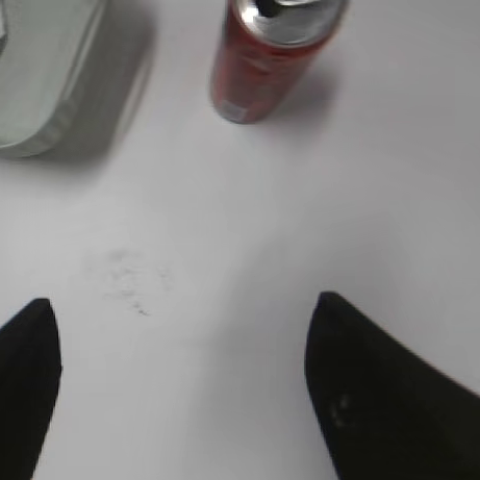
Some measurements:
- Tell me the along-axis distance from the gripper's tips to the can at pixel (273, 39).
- About 12.8 cm.
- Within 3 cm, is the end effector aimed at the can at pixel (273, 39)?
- Nope.
